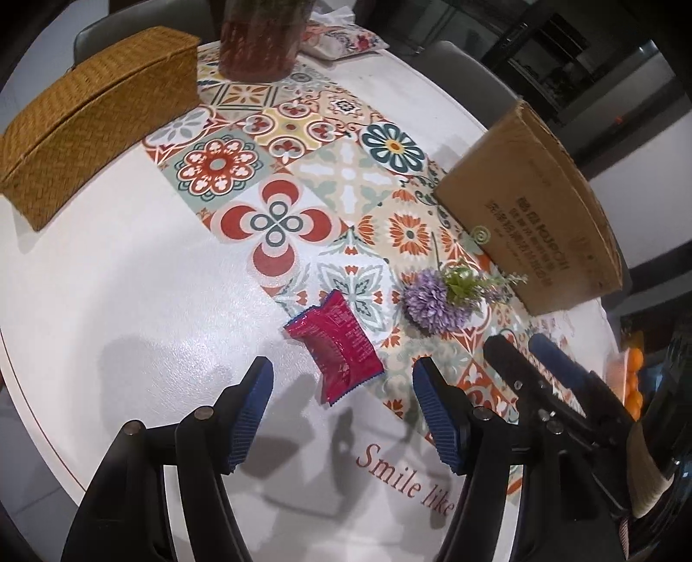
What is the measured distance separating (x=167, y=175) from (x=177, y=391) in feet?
0.65

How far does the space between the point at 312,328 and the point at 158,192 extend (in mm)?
193

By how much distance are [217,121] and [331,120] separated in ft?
0.46

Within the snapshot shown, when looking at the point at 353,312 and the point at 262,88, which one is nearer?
the point at 353,312

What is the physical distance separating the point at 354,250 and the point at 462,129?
0.38 meters

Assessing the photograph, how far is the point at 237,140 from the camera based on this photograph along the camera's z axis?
9.15 inches

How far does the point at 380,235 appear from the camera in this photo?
0.26 metres

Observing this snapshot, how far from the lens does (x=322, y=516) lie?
0.17 m

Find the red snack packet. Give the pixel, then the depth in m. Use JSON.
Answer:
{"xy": [335, 344], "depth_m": 0.185}

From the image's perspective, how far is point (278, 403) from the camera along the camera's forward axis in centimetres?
18.4

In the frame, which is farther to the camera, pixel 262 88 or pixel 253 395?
pixel 262 88

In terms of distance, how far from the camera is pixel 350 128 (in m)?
0.29

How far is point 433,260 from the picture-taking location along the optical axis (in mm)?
268

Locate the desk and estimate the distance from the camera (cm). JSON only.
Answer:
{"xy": [130, 281], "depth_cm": 16.6}

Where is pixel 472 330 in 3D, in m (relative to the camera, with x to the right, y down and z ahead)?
(0.141, 0.040, 0.264)

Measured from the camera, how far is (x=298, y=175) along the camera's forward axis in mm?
244

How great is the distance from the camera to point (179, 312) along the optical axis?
6.95 inches

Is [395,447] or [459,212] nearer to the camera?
[395,447]

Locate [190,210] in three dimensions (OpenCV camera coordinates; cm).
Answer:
(-13.5, -7.4, 19.9)
